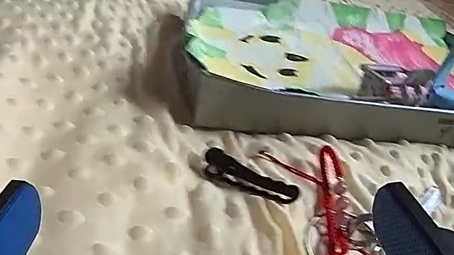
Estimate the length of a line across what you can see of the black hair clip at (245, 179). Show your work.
True span ≈ 5.2 cm
Edge pixels: (203, 159), (292, 202)
Span in the image = √((292 − 203)² + (202 − 159)²) = 99 px
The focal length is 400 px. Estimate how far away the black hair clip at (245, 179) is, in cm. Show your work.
Distance = focal length × true span ÷ span in the image = 400 × 5.2 ÷ 99 = 21.0 cm
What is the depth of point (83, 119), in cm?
22.6
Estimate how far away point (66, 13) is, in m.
0.349
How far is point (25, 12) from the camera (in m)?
0.323
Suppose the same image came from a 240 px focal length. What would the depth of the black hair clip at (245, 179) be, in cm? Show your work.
Distance = focal length × true span ÷ span in the image = 240 × 5.2 ÷ 99 = 12.6 cm
